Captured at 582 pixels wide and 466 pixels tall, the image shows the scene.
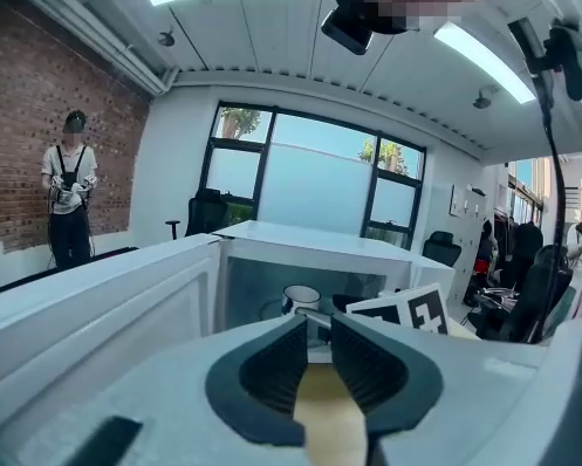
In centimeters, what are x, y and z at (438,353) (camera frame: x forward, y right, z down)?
(5.0, 5.9, 5.1)

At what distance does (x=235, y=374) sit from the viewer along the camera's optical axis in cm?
5.4

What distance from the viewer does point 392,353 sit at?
0.057 m

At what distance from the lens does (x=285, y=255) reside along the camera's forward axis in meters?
0.277

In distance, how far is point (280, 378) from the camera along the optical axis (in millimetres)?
78

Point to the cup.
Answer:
[299, 300]

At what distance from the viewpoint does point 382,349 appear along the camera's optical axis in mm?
61

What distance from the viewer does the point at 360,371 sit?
0.250 feet

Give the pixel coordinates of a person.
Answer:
(69, 198)

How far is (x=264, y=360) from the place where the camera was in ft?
0.228

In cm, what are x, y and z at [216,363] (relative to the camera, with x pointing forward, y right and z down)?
(5.9, -3.1, 5.1)

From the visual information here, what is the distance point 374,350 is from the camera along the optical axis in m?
0.066
